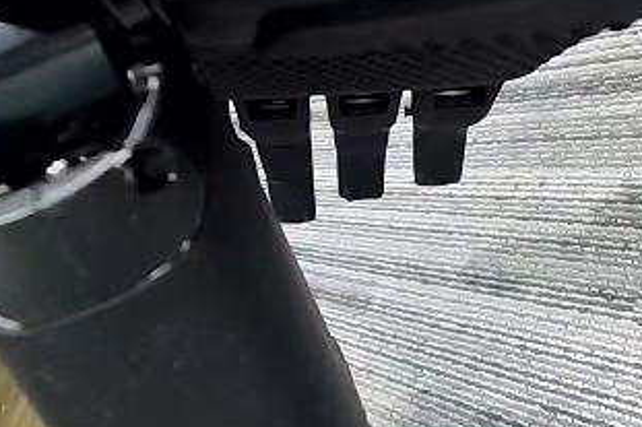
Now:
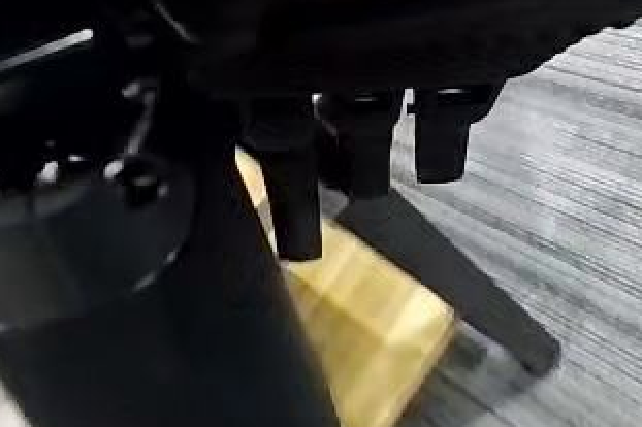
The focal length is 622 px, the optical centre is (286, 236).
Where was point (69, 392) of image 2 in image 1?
on the gripper
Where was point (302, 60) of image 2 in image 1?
on the gripper
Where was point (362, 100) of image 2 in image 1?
on the gripper
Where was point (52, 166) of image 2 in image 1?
on the gripper
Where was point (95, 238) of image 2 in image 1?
on the gripper
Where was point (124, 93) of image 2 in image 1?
on the gripper
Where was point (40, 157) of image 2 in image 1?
on the gripper
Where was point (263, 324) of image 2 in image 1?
on the gripper
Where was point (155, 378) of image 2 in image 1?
on the gripper
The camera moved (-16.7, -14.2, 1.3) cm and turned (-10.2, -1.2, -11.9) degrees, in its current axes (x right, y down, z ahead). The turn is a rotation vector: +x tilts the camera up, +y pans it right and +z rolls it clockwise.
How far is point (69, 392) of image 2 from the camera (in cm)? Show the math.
Same point in image 1: it moves with the camera, so can't triangulate
Depth by eye ~ 7.1 cm
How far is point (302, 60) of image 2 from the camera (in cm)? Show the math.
Same point in image 1: it moves with the camera, so can't triangulate
Depth by eye ~ 6.3 cm
